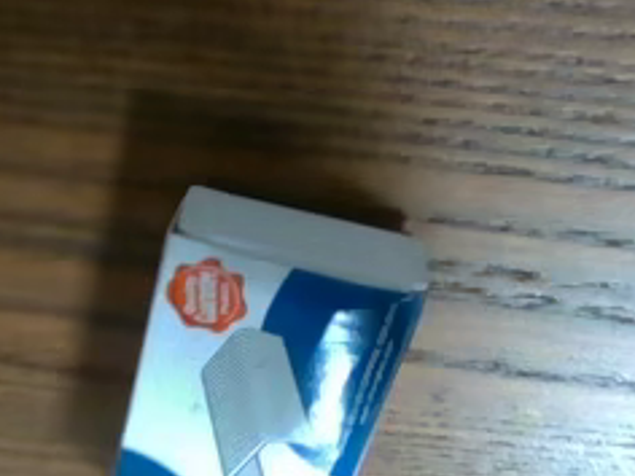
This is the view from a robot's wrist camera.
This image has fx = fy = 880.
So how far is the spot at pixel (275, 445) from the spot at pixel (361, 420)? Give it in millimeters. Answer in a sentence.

The 3D distance between the spot at pixel (275, 445) and the spot at pixel (361, 420) comes to 11 millimeters.

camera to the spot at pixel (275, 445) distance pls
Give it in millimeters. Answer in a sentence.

The camera depth at the spot at pixel (275, 445) is 106 millimeters.

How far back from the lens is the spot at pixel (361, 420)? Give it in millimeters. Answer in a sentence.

The distance from the camera to the spot at pixel (361, 420) comes out to 106 millimeters.

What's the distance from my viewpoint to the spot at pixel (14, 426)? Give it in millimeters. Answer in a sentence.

The camera sees the spot at pixel (14, 426) at a depth of 126 millimeters.

